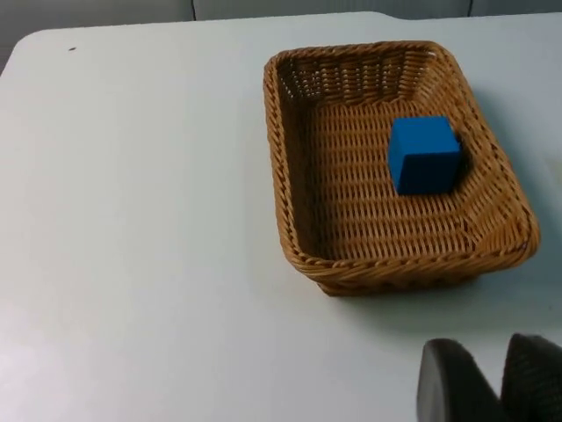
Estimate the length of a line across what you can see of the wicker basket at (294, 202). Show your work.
Physical size ~ 19.8 cm
Edge pixels: (273, 178), (502, 151)
Apparent size = sqrt((502 - 273)**2 + (178 - 151)**2) = 231 px
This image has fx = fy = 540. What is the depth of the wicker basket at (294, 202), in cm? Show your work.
Distance = focal length * physical size / apparent size = 540 * 19.8 / 231 = 46.3 cm
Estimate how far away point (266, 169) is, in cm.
56.0
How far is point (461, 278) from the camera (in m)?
0.451
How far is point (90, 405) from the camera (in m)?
0.405
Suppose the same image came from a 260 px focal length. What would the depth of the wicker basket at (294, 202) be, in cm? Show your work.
Distance = focal length * physical size / apparent size = 260 * 19.8 / 231 = 22.3 cm
